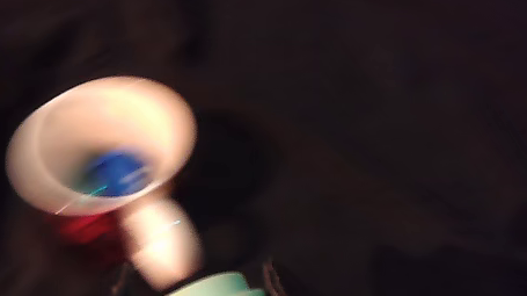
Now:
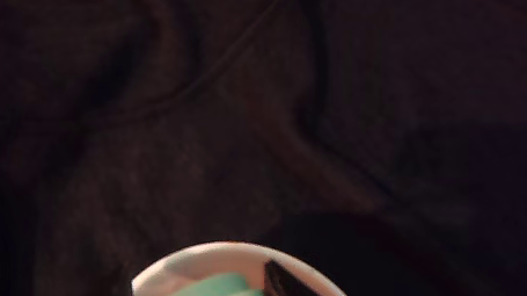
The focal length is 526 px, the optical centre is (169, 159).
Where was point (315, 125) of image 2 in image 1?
[184, 64]
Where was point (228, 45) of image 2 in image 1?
[124, 24]
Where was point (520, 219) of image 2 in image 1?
[320, 101]
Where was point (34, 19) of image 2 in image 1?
out of view
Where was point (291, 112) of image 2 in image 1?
[166, 56]
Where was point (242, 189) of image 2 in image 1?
hidden
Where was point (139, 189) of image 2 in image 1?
hidden
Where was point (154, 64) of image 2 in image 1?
[77, 40]
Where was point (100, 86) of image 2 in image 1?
[43, 56]
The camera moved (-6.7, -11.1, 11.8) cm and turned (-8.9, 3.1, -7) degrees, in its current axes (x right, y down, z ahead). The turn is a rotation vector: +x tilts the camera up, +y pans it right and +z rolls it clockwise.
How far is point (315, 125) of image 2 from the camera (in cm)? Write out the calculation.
Match in image 1: (184, 64)
Lens distortion: small
Without the rotation = (184, 64) rotated by (8.9, -3.1, 7) degrees = (173, -22)
Parallax in y = -22 − 125 = -147 px
Pixels from centre = -22 − 159 = -181 px
Depth = (focal length × move down − pixels from centre × move ahead) / parallax = (526 × (-11.1) − (-181) × 11.8) / (-147) = (-5838.6 − (-2135.8)) / (-147) = -3702.8 / (-147) = 25.2 cm
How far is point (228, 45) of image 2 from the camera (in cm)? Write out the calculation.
Match in image 1: (124, 24)
Lens distortion: small
Without the rotation = (124, 24) rotated by (8.9, -3.1, 7) degrees = (115, -75)
Parallax in y = -75 − 45 = -120 px
Pixels from centre = -75 − 159 = -234 px
Depth = (focal length × move down − pixels from centre × move ahead) / parallax = (526 × (-11.1) − (-234) × 11.8) / (-120) = (-5838.6 − (-2761.2)) / (-120) = -3077.4 / (-120) = 25.6 cm
